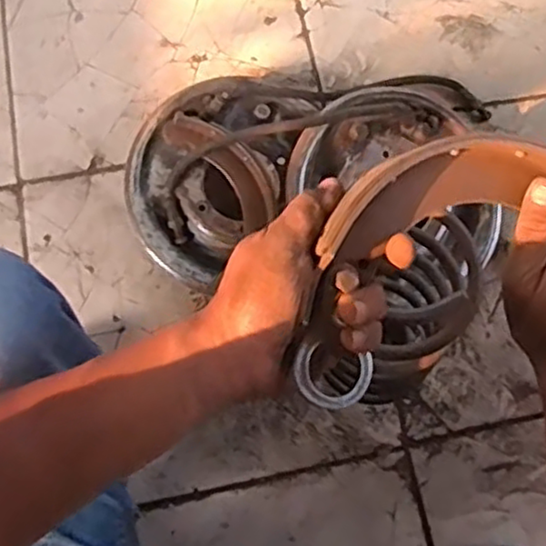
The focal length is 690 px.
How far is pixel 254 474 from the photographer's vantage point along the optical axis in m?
0.79

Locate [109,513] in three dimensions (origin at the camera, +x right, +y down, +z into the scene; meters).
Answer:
(-0.103, 0.151, 0.451)

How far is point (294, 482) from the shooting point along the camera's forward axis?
797 mm

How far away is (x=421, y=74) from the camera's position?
0.94 meters

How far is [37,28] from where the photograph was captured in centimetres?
93.1

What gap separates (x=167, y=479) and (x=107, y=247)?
0.28 meters

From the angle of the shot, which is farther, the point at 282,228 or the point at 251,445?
the point at 251,445

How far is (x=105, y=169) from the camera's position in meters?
0.89

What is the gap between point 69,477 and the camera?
13.84 inches

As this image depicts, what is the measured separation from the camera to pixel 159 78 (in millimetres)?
924

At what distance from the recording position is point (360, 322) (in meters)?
0.36

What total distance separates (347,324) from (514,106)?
696 mm

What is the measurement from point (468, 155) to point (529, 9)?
0.69m

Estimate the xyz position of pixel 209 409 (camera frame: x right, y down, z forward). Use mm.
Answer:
(-33, 71, 369)

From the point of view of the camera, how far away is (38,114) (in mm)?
900

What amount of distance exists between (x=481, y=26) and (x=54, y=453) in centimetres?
85.6

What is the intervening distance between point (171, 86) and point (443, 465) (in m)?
0.59

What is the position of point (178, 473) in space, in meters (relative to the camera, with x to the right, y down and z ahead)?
(-0.104, 0.220, 0.785)

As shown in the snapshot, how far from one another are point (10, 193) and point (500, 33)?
2.316ft
